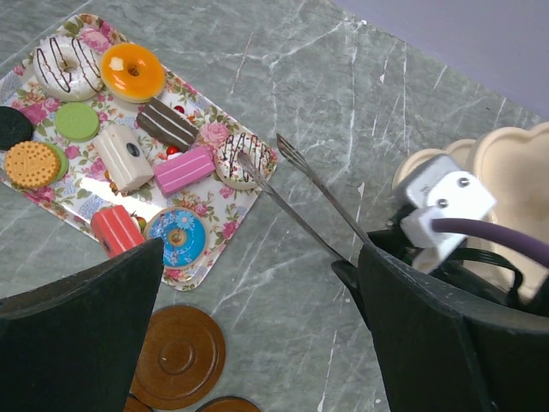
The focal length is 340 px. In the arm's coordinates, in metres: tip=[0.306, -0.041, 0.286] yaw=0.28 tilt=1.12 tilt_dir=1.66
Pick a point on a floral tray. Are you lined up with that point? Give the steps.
Floral tray: pixel (82, 192)
Going straight down, the gripper lands at: (189, 265)
Error right in the picture ≈ -0.118 m
Error up in the picture ≈ 0.078 m
Picture right, in the arm's axes = (cos(yaw), sin(yaw)) = (cos(0.28), sin(0.28)) = (0.961, 0.276)
Picture up, in the arm's axes = (-sin(yaw), cos(yaw)) = (-0.276, 0.961)
Move = error right × picture right + error up × picture up = -0.118 × (0.961, 0.276) + 0.078 × (-0.276, 0.961) = (-0.135, 0.042) m
Goal = tip + move = (0.306, -0.041) + (-0.135, 0.042) = (0.171, 0.001) m
Length of the move = √((-0.135)² + 0.042²) = 0.141 m
Lined up (within 0.02 m)? 0.141 ≥ 0.02, so no
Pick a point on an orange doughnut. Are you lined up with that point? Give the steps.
Orange doughnut: pixel (132, 72)
Going straight down, the gripper lands at: (189, 265)
Error right in the picture ≈ -0.080 m
Error up in the picture ≈ 0.219 m
Picture right, in the arm's axes = (cos(yaw), sin(yaw)) = (cos(0.28), sin(0.28)) = (0.961, 0.276)
Picture up, in the arm's axes = (-sin(yaw), cos(yaw)) = (-0.276, 0.961)
Move = error right × picture right + error up × picture up = -0.080 × (0.961, 0.276) + 0.219 × (-0.276, 0.961) = (-0.137, 0.188) m
Goal = tip + move = (0.306, -0.041) + (-0.137, 0.188) = (0.169, 0.147) m
Length of the move = √((-0.137)² + 0.188²) = 0.233 m
Lined up (within 0.02 m)? 0.233 ≥ 0.02, so no
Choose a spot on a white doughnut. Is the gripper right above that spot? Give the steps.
White doughnut: pixel (67, 73)
Going straight down, the gripper lands at: (189, 265)
Error right in the picture ≈ -0.143 m
Error up in the picture ≈ 0.199 m
Picture right, in the arm's axes = (cos(yaw), sin(yaw)) = (cos(0.28), sin(0.28)) = (0.961, 0.276)
Picture up, in the arm's axes = (-sin(yaw), cos(yaw)) = (-0.276, 0.961)
Move = error right × picture right + error up × picture up = -0.143 × (0.961, 0.276) + 0.199 × (-0.276, 0.961) = (-0.192, 0.152) m
Goal = tip + move = (0.306, -0.041) + (-0.192, 0.152) = (0.114, 0.111) m
Length of the move = √((-0.192)² + 0.152²) = 0.245 m
Lined up (within 0.02 m)? 0.245 ≥ 0.02, so no
